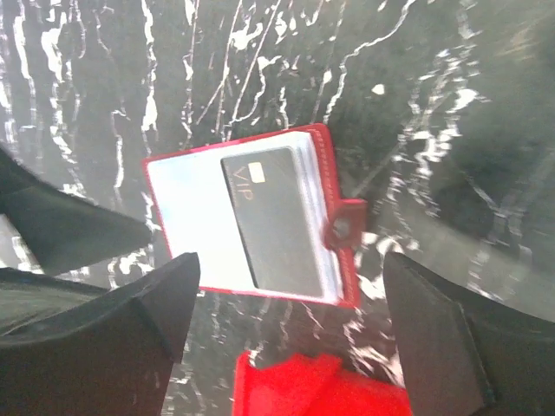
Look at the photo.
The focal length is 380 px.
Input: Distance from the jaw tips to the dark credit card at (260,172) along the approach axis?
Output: 2.7 in
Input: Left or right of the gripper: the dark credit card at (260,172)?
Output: left
